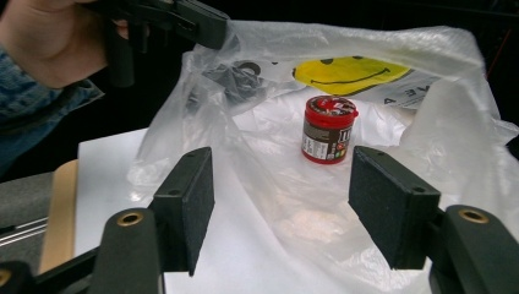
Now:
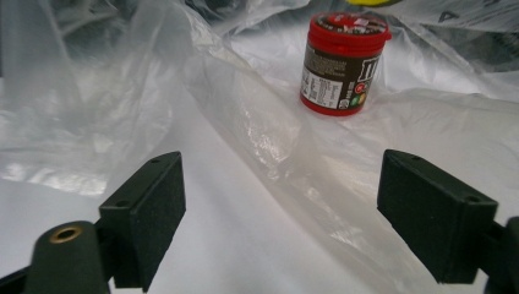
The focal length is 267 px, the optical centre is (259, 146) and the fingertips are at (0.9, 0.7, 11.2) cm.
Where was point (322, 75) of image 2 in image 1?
[314, 138]
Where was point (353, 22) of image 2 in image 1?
[333, 106]
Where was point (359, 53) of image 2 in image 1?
[336, 126]
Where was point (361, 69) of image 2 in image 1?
[339, 135]
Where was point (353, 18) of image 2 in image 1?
[333, 102]
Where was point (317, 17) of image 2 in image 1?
[310, 101]
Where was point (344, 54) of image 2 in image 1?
[327, 127]
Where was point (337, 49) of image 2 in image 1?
[322, 124]
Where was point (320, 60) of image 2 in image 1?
[312, 129]
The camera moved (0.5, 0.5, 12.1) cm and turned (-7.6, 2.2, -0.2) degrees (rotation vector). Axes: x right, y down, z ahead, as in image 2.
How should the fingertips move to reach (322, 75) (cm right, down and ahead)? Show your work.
Match in image 1: (314, 138)
Lens distortion: small
Corrected for the turn = (314, 138) rotated by (7.6, -2.2, 0.2) degrees = (304, 103)
Parallax in y = 103 - 75 = 28 px
Pixels from centre = 103 - 146 = -43 px
Depth = (focal length * move down - pixels from centre * move ahead) / parallax = (267 * 0.5 - (-43) * 12.1) / 28 = (133.5 - (-520.3)) / 28 = 653.8 / 28 = 23.3 cm
Right of the camera = (x - centre x) * depth / focal length = (322 - 259) * 23.3 / 267 = 5.5 cm
Down from the camera = (y - centre y) * depth / focal length = (75 - 146) * 23.3 / 267 = -6.2 cm
From the fingertips = (right, down, depth) - fingertips = (5.5, -6.2, 23.3) - (0.9, 0.7, 11.2) = (4.6, -6.9, 12.1) cm
Between the fingers? no
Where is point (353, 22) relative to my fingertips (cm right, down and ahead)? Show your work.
Match in image 1: (333, 106)
Lens distortion: small
Corrected for the turn = (333, 106) rotated by (7.6, -2.2, 0.2) degrees = (324, 70)
Parallax in y = 70 - 22 = 48 px
Pixels from centre = 70 - 146 = -76 px
Depth = (focal length * move down - pixels from centre * move ahead) / parallax = (267 * 0.5 - (-76) * 12.1) / 48 = (133.5 - (-919.6)) / 48 = 1053.1 / 48 = 21.9 cm
Right of the camera ~ 7.8 cm
Down from the camera ~ -10.3 cm
From the fingertips = (right, down, depth) - fingertips = (7.8, -10.3, 21.9) - (0.9, 0.7, 11.2) = (6.9, -11.0, 10.7) cm
Between the fingers? no
